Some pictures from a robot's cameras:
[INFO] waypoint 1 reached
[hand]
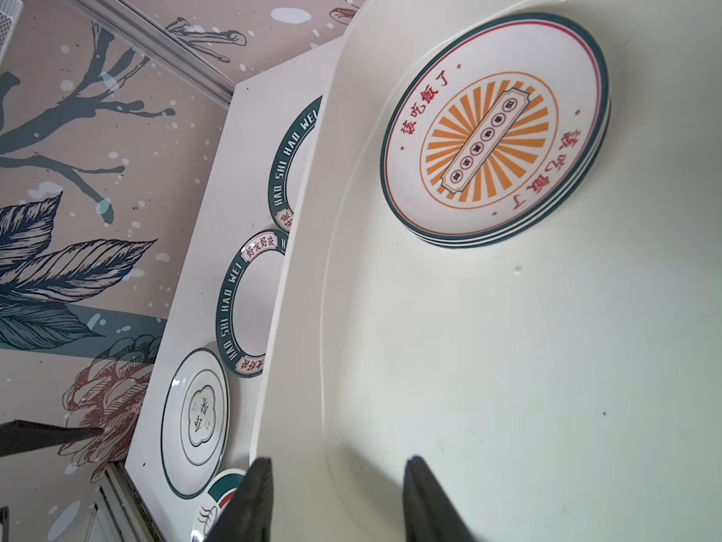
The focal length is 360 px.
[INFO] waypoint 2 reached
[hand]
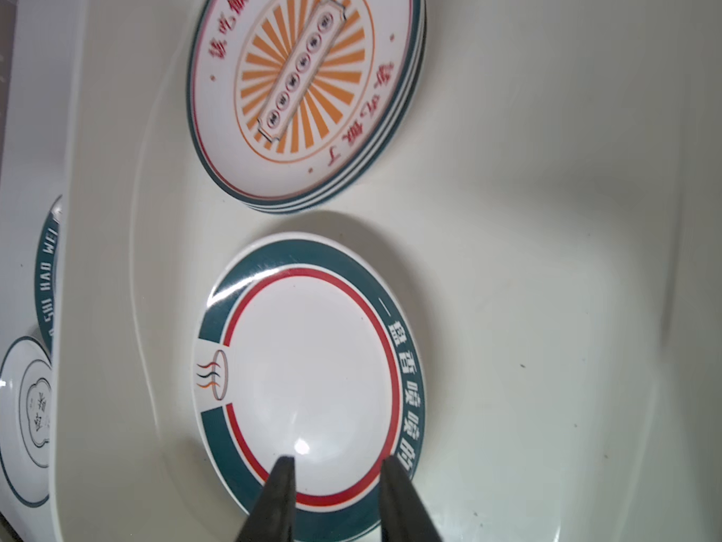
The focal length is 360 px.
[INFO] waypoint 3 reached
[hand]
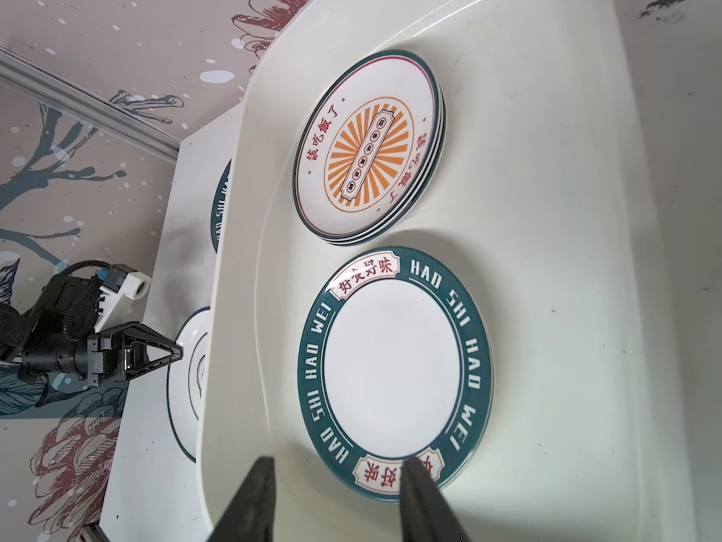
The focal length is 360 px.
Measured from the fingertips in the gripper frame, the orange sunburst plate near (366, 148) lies 3.4 centimeters to the right, 2.7 centimeters up and 30.8 centimeters forward.
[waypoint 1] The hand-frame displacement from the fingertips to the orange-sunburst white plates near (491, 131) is 12.9 centimeters to the right, 4.9 centimeters up and 24.4 centimeters forward.
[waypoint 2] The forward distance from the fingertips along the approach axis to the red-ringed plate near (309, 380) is 11.7 centimeters.
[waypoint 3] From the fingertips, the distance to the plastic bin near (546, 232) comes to 22.1 centimeters.
